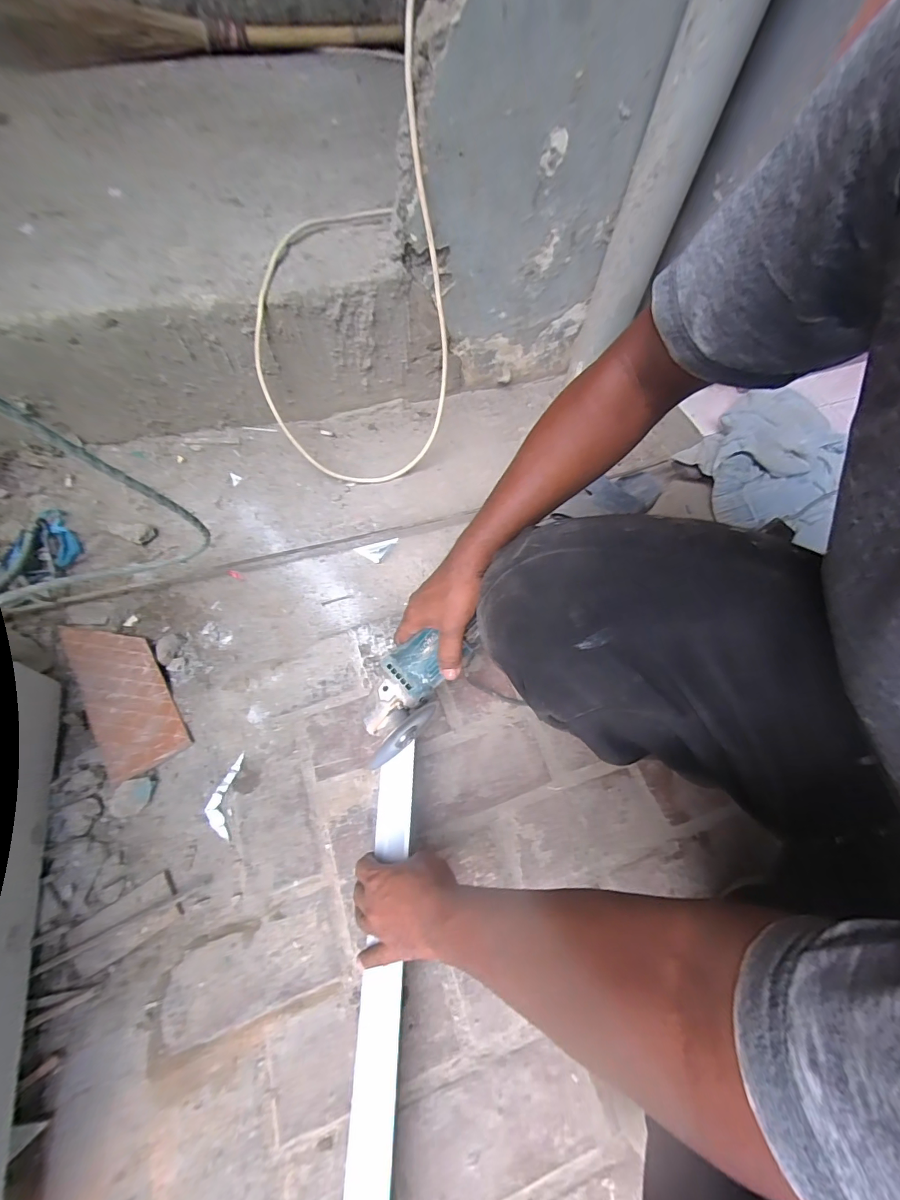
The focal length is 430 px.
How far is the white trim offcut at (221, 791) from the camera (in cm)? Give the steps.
Endpoints: (241, 753), (225, 841)
Actual span ≈ 11.8 cm
Span in pixels = √((241 - 225)² + (841 - 753)²) = 89 px
Depth = focal length × actual span / span in pixels = 430 × 11.8 / 89 = 57.0 cm
